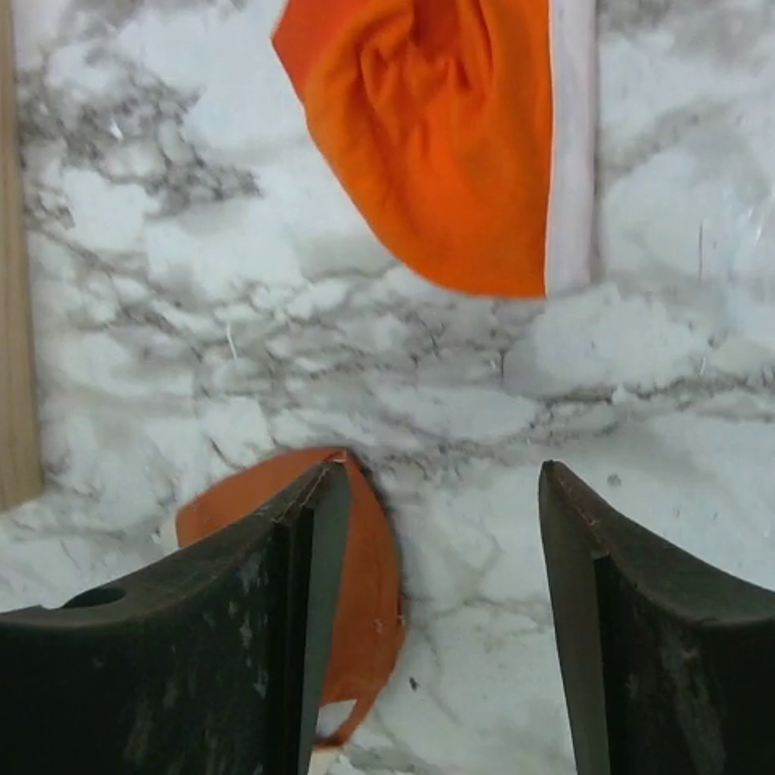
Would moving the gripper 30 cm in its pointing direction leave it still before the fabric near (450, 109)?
No
